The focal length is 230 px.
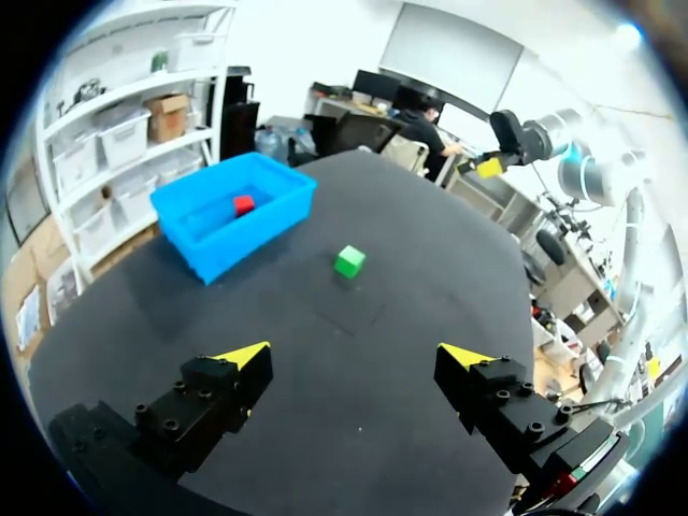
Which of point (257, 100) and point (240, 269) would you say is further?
point (257, 100)

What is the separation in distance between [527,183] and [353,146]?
7.517 ft

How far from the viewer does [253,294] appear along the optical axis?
0.853 feet

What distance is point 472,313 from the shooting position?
35.5 cm

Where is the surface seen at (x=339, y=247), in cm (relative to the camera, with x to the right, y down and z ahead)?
(-2.4, -2.5, 36.6)

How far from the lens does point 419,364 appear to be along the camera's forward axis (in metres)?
0.26

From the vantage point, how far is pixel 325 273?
1.052ft

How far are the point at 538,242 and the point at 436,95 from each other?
2.31 meters

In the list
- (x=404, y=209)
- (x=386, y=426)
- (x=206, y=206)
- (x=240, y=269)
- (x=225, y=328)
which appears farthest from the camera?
(x=404, y=209)

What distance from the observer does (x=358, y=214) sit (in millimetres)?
454

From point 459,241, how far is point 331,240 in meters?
0.33

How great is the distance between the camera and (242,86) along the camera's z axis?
1142 mm

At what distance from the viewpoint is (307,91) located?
6.390 feet

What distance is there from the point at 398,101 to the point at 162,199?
281.0 centimetres

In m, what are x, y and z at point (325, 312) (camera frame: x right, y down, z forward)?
(-0.035, 0.061, 0.276)

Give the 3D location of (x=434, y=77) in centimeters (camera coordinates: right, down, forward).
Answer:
(106.0, -242.2, 208.8)

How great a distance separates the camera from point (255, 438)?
0.489 ft

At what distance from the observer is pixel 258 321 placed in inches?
9.36

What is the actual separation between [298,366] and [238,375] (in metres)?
0.16

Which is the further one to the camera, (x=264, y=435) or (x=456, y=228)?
(x=456, y=228)

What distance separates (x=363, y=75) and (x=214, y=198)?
299.6 centimetres

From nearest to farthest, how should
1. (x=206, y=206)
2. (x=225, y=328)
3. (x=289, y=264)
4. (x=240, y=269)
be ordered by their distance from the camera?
(x=225, y=328) < (x=240, y=269) < (x=289, y=264) < (x=206, y=206)

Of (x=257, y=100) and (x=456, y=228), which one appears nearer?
(x=456, y=228)
